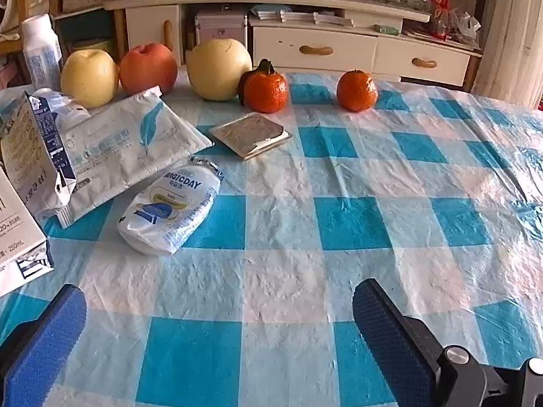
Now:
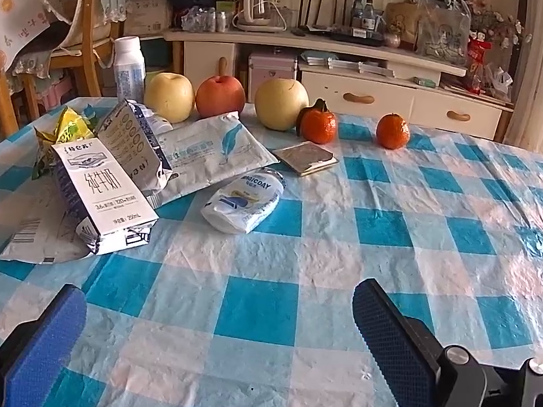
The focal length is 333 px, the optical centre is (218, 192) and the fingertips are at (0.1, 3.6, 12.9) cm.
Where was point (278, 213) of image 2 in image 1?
[214, 217]
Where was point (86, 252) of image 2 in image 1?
out of view
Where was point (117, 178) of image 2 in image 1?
[3, 197]
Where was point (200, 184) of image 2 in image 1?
[116, 188]
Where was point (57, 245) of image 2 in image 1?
out of view
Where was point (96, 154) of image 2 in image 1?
out of view
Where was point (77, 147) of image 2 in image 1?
out of view
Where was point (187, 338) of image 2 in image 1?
out of view
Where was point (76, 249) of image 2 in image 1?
out of view
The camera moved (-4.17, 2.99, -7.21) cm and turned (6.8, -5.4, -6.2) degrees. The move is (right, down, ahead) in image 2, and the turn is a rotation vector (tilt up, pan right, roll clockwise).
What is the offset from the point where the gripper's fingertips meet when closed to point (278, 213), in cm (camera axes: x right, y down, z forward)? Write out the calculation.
In image 1: (214, 217)
Lens distortion: small
Corrected for the turn = (214, 217) rotated by (-6.8, 5.4, 6.2) degrees = (241, 259)
Disparity in y = 259 − 213 = 46 px
Pixels from centre = 259 − 192 = 67 px
Depth = (focal length × move down − pixels from centre × move ahead) ÷ disparity = (333 × 2.99 − 67 × (-7.21)) ÷ 46 = (995.67 − (-483.07)) ÷ 46 = 1478.74 ÷ 46 = 32.1 cm
Right of the camera = (x − centre x) × depth ÷ focal length = (278 − 218) × 32.1 ÷ 333 = 5.8 cm
Down from the camera = (y − centre y) × depth ÷ focal length = (213 − 192) × 32.1 ÷ 333 = 2.0 cm
From the fingertips = (right, down, depth) − fingertips = (5.8, 2.0, 32.1) − (0.1, 3.6, 12.9) = (5.7, -1.6, 19.2) cm
Is that point where the fingertips would close? no
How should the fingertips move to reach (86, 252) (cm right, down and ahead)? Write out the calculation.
In image 1: out of view, so can't triangulate
Depth ≈ 25.2 cm
Right of the camera ≈ -10.6 cm
Down from the camera ≈ 4.9 cm
From the fingertips = (right, down, depth) − fingertips = (-10.6, 4.9, 25.2) − (0.1, 3.6, 12.9) = (-10.7, 1.3, 12.3) cm
Is that point where the fingertips would close? no
